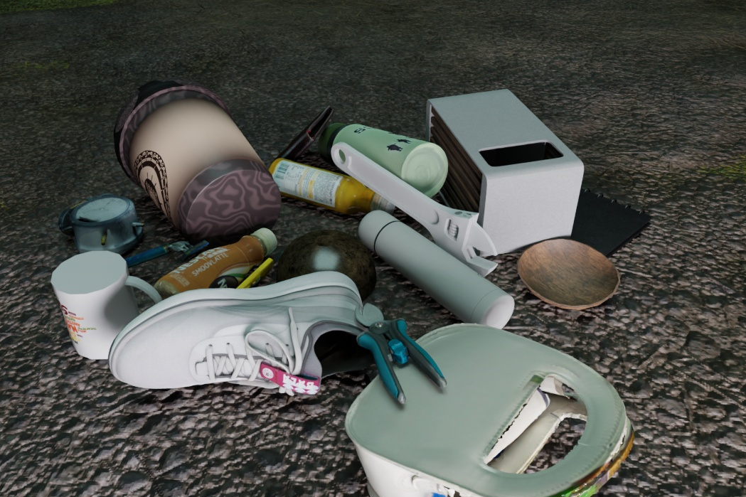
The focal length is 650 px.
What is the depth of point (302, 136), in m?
0.987
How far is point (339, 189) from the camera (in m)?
0.885
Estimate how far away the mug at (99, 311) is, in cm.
69.3
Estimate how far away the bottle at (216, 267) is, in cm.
76.4
